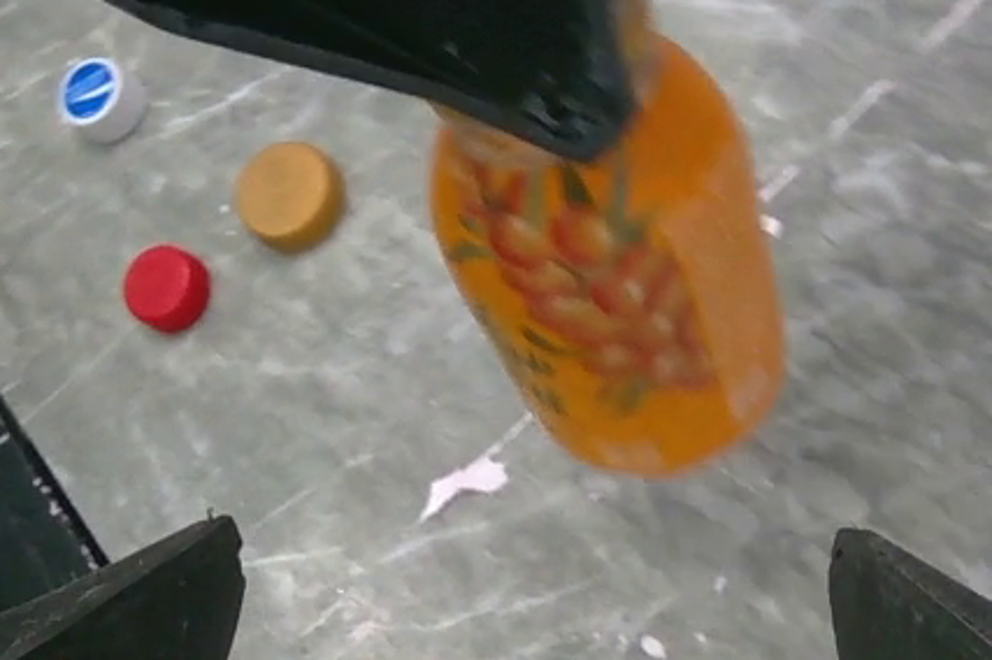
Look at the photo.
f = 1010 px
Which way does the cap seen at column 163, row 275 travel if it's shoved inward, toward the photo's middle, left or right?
right
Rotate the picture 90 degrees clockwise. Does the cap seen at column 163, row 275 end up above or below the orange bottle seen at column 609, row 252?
above
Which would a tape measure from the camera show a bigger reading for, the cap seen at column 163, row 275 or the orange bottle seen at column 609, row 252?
the cap
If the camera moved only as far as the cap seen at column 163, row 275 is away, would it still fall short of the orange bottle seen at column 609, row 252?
no
